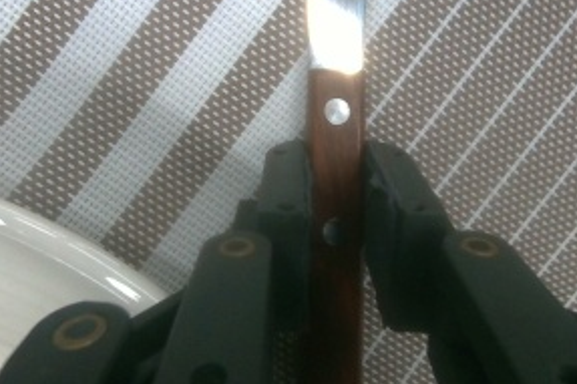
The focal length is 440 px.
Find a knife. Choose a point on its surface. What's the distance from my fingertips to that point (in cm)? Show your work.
Where the fingertips would meet: pixel (329, 172), depth ~ 11.2 cm
Knife: pixel (344, 232), depth ~ 9.4 cm
Forward = object depth - fingertip depth = 9.4 - 11.2 = -1.8 cm
Right of the fingertips ~ 0.2 cm
Down from the fingertips ~ 1.2 cm
Distance = sqrt(forward**2 + right**2 + down**2) = sqrt((-1.8)**2 + 0.2**2 + 1.2**2) = 2.2 cm
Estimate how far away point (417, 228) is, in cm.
7.1
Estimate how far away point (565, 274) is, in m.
0.141
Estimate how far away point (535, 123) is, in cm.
13.3
